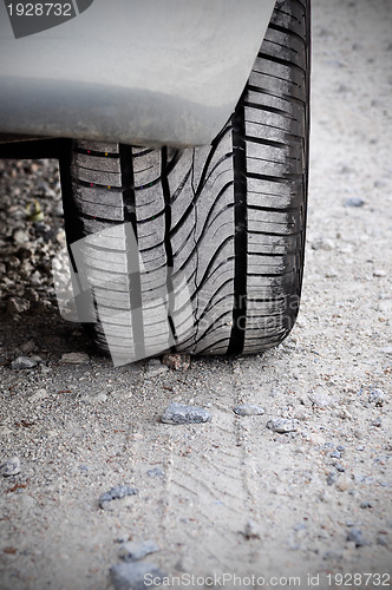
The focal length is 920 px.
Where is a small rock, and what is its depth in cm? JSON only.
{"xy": [185, 414], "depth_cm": 82.0}
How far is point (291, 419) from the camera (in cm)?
82.4
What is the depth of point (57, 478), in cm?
75.4
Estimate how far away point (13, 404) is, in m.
0.84
